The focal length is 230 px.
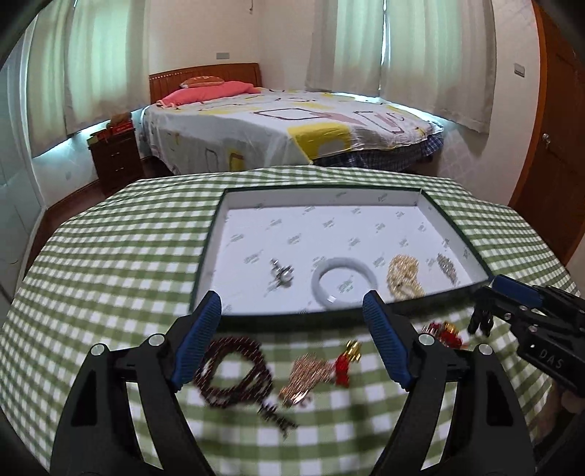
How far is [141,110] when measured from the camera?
1.56 m

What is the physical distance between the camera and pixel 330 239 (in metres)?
0.29

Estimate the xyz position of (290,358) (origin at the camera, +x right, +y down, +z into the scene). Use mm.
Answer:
(-2, 102, 170)

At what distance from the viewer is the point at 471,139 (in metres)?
1.13

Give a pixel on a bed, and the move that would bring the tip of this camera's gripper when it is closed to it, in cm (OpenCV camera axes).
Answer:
(292, 124), offset (0.0, -33.0, 41.4)

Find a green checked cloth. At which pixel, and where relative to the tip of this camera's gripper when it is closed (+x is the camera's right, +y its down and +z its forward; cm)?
(121, 264), offset (-23.3, 0.3, 10.9)

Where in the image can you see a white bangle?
[343, 283]

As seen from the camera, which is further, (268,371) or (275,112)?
(275,112)

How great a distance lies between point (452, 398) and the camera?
0.403 feet

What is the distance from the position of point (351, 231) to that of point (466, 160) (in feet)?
5.32

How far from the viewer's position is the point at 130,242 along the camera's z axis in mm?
276

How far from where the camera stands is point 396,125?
975 millimetres

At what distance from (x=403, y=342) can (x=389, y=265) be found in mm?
193

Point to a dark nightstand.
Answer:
[115,157]

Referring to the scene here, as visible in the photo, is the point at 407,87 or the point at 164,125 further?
the point at 407,87

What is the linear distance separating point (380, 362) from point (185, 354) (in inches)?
6.52

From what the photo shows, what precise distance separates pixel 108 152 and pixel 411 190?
2126 mm

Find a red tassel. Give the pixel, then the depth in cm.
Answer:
(342, 370), 15.2 cm

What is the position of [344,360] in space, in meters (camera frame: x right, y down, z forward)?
(0.042, 0.100, 0.160)

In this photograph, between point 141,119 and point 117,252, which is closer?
point 117,252

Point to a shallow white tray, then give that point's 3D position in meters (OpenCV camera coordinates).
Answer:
(329, 204), at (0.057, -0.049, 0.349)

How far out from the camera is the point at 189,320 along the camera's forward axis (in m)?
0.09

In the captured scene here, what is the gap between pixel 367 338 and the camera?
0.18 metres
